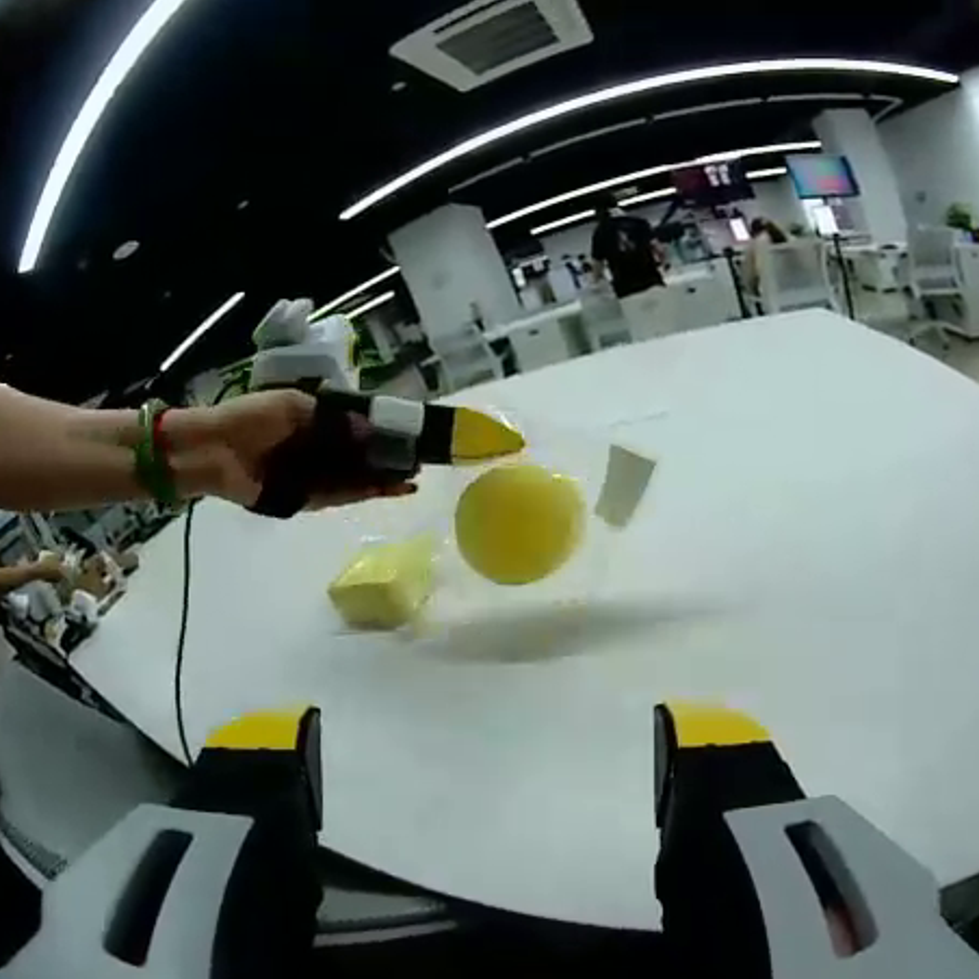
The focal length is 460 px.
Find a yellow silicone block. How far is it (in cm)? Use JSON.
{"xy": [384, 583], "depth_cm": 36.5}
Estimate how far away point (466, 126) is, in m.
2.957
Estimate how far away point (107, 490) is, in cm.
20.8
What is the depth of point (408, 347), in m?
5.173
